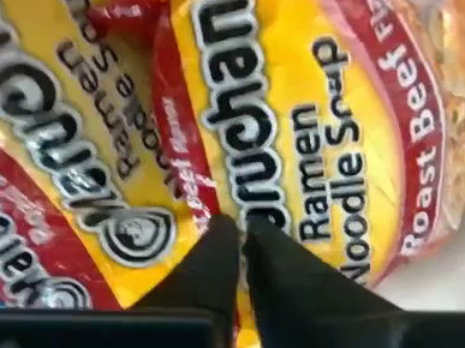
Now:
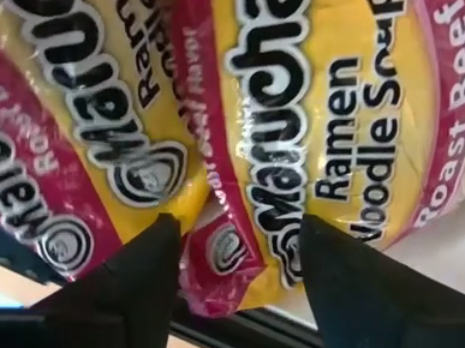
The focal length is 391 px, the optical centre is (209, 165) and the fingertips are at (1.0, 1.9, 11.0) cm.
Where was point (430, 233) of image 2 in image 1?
[430, 264]
